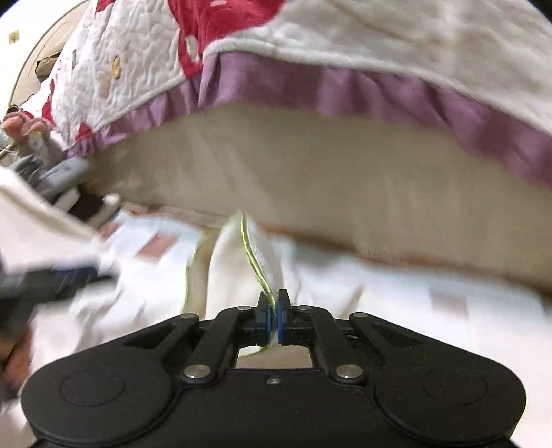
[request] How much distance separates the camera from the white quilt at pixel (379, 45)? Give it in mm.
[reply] 149 mm
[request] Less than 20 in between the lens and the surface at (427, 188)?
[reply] yes
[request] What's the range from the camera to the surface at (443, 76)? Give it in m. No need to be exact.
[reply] 0.14 m
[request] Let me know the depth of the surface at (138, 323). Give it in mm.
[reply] 272 mm
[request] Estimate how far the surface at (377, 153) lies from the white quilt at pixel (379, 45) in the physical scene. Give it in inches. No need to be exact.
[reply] 4 in
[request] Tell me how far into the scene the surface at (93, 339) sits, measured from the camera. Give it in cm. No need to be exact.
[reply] 26 cm
